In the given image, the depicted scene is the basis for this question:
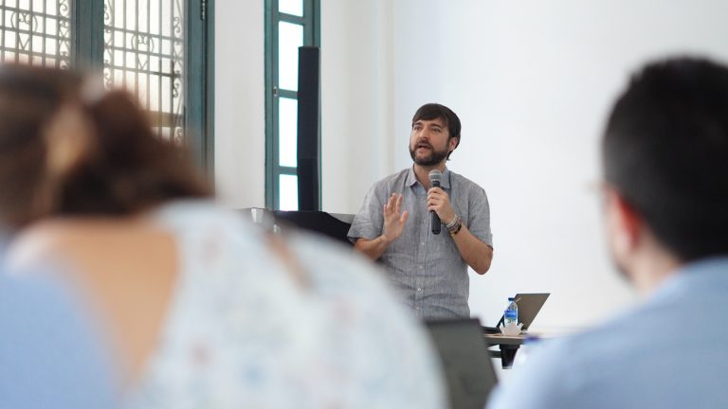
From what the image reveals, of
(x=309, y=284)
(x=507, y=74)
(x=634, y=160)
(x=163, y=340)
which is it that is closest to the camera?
(x=163, y=340)

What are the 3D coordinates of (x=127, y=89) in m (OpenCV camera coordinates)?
(-0.21, -0.10, 0.78)

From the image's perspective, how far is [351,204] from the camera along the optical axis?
706cm

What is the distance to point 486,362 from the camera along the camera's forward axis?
1712 millimetres

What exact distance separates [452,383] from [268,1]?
17.6 ft

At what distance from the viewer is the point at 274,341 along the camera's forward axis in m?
0.74

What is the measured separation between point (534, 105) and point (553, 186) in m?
0.59

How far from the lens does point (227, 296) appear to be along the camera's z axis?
2.37ft

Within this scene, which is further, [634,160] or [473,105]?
[473,105]

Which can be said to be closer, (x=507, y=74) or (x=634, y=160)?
(x=634, y=160)

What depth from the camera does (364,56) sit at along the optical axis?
7121mm

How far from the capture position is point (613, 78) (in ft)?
18.6

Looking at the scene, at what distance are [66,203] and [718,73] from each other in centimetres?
70

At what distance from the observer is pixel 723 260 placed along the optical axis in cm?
97

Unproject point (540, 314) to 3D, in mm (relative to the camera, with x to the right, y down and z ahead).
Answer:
(1158, 723, 5895)

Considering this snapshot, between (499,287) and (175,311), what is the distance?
564cm

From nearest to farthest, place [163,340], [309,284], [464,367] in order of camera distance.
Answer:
[163,340], [309,284], [464,367]

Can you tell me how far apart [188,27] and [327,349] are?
570 centimetres

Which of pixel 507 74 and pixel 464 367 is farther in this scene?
pixel 507 74

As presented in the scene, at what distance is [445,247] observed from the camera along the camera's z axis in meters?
3.79

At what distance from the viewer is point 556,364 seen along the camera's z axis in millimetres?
914

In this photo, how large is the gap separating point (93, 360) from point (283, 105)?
6095 mm

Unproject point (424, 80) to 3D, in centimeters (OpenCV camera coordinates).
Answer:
(46, -95, 688)
